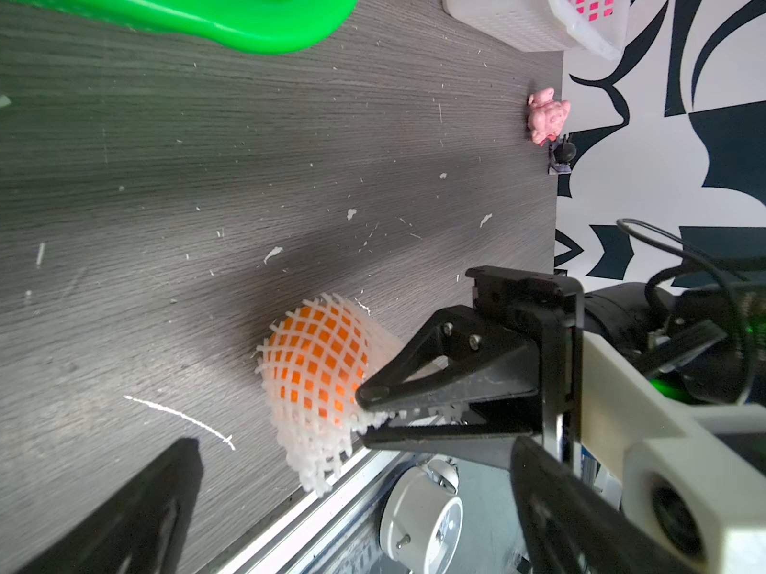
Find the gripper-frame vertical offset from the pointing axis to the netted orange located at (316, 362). The up/down move of the end effector in its own frame that lines it up with the netted orange located at (316, 362) is 3 centimetres down.
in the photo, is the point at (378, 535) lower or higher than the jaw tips The point at (378, 535) is lower in the photo.
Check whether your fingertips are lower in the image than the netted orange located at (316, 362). Yes.
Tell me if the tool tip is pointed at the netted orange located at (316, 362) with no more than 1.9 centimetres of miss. No
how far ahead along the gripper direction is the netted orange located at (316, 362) The along-axis distance from the fingertips to the netted orange located at (316, 362) works out to 7 centimetres.
